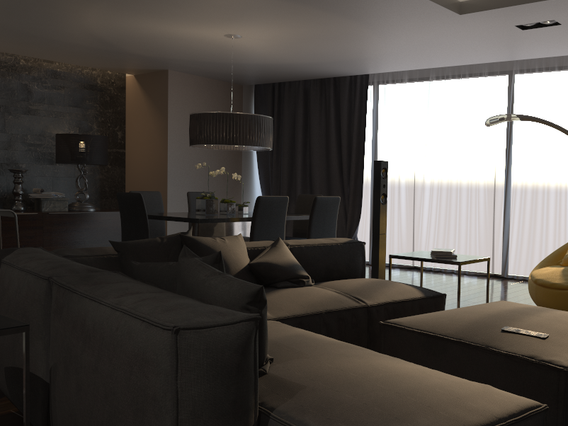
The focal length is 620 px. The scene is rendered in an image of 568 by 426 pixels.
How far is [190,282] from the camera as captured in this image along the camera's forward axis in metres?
2.23

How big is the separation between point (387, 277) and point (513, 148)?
2.15 m

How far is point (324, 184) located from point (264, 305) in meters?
6.71

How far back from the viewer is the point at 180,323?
5.56 ft

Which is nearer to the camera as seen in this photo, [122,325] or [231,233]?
[122,325]

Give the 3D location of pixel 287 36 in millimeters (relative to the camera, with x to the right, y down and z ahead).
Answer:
(39, -1710, 6105)

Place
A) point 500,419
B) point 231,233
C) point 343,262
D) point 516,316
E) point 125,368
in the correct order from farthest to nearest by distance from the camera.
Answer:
point 231,233 > point 343,262 > point 516,316 > point 125,368 > point 500,419

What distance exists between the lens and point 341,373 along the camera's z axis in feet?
6.80

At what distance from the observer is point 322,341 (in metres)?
2.55

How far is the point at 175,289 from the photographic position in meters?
2.45

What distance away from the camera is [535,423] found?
5.92ft

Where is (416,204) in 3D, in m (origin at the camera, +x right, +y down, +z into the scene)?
(1.72, -0.11, 7.95)

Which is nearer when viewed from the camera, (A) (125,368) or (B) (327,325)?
(A) (125,368)

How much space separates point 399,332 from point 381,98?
576cm

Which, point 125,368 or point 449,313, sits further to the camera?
point 449,313

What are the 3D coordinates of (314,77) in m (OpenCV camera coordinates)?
(0.41, -1.79, 8.29)

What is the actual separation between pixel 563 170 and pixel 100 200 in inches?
234

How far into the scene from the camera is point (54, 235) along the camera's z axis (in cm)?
759

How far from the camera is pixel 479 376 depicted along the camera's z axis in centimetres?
255

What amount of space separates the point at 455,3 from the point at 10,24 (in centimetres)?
414

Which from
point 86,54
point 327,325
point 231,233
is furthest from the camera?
point 86,54

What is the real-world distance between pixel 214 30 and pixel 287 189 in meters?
3.34

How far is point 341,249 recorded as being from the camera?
4408 millimetres
